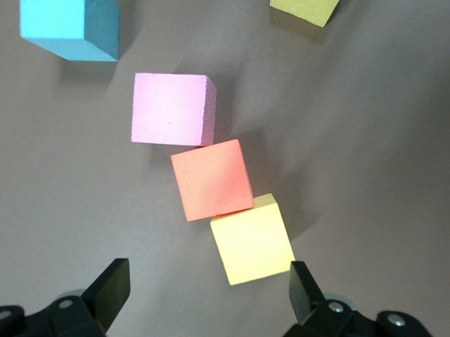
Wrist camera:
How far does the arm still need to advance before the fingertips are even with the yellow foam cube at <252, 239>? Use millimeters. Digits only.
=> 71
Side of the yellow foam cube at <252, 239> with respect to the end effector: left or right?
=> right
